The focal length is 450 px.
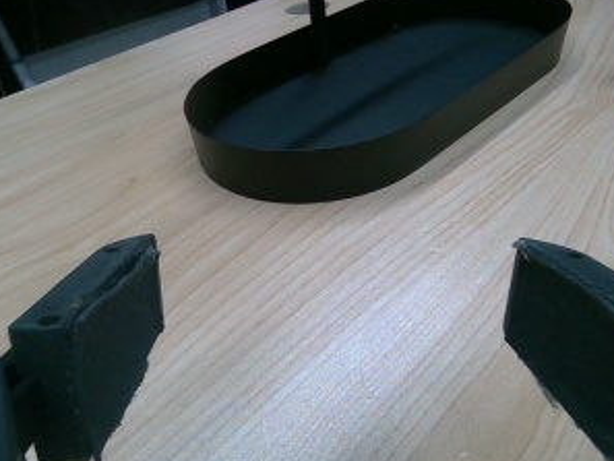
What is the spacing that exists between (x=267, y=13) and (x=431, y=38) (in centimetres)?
20.7

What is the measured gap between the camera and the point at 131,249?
84 millimetres

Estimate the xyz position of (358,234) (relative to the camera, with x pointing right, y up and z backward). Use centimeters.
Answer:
(2.3, -0.2, -20.6)

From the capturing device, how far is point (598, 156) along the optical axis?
232 millimetres

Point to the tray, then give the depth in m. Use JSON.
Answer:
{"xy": [307, 174], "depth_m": 0.218}

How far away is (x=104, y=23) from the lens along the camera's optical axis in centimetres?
149.3

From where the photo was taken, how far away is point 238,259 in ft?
0.66

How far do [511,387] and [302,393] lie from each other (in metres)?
0.07

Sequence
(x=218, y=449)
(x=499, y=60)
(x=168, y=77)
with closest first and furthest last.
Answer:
(x=218, y=449)
(x=499, y=60)
(x=168, y=77)

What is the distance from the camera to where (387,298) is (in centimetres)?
17.6

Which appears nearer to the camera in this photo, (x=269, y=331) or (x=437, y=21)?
(x=269, y=331)

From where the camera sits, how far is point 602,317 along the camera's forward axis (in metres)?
0.07

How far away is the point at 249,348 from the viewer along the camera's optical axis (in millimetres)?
165

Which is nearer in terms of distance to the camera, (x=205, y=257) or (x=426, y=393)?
(x=426, y=393)

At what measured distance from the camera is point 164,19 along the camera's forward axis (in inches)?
62.35

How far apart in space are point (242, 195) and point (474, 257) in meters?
0.12

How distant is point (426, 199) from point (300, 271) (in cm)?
7.4

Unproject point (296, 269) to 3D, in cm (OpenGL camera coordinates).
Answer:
(-0.5, -1.7, -19.3)
